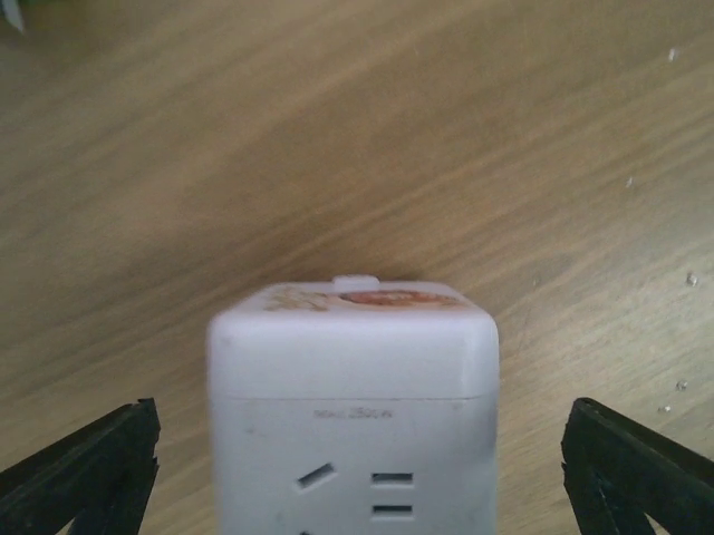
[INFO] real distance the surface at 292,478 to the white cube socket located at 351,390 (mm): 20
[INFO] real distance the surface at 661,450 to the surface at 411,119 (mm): 101
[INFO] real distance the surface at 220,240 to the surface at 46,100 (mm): 68
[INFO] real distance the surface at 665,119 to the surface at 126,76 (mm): 162
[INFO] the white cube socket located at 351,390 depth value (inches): 3.1
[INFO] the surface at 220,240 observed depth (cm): 13.4
